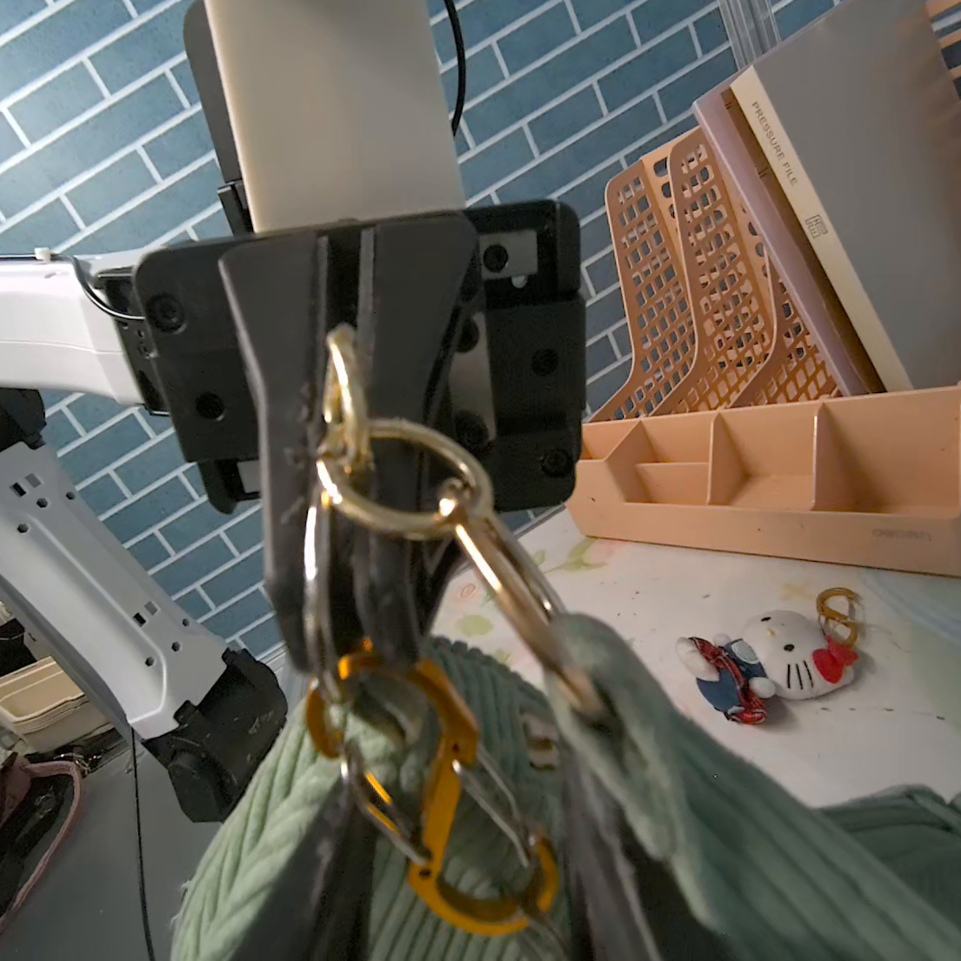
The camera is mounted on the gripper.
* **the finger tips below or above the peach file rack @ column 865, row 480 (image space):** below
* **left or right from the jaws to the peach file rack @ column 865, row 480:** right
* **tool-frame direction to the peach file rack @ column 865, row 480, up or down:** down
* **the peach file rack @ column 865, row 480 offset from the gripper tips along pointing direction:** 31 cm
